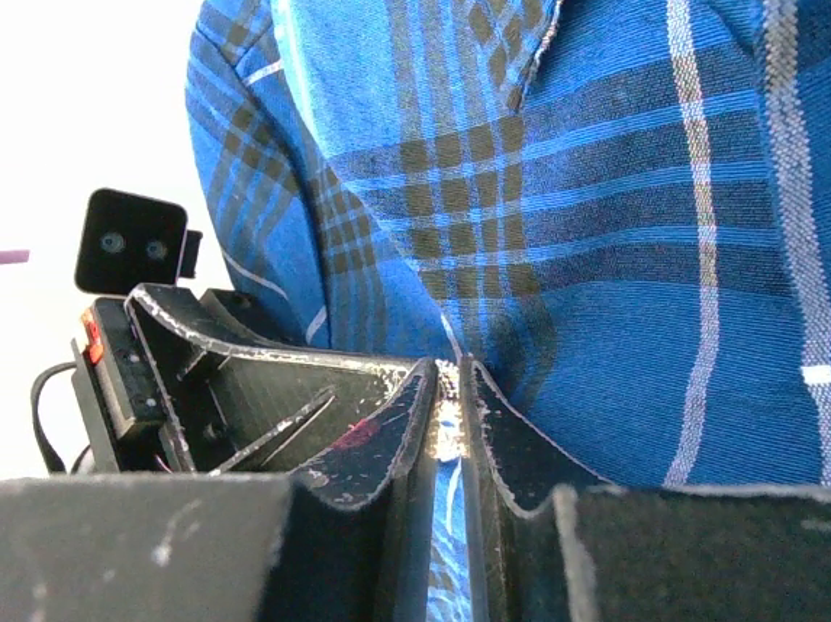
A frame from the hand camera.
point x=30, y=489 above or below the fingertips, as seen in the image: below
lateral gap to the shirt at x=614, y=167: 3.1 cm to the right
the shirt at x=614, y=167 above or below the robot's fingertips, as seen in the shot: above
